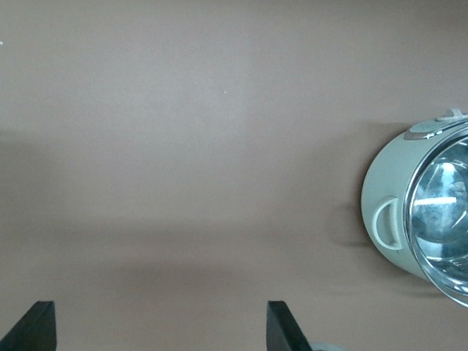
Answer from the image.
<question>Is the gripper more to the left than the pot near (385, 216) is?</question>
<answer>Yes</answer>
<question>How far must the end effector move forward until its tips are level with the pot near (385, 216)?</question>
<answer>33.2 centimeters</answer>
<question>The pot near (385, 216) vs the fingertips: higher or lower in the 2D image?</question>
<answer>Higher</answer>
